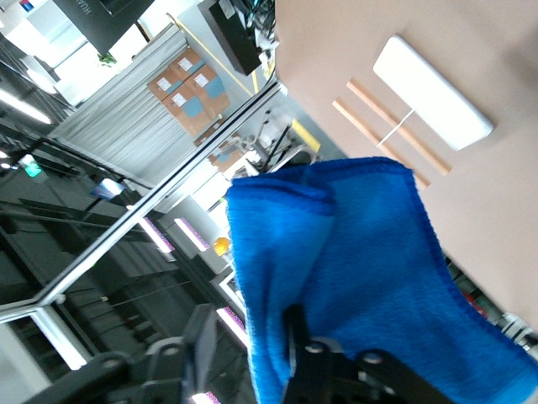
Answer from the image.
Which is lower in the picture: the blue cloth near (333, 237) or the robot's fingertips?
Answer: the robot's fingertips
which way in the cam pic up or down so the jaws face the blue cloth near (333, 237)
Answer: up
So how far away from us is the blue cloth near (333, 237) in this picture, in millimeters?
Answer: around 169 millimetres
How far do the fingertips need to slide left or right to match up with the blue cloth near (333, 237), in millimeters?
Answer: 43 millimetres right
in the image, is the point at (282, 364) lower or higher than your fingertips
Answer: lower
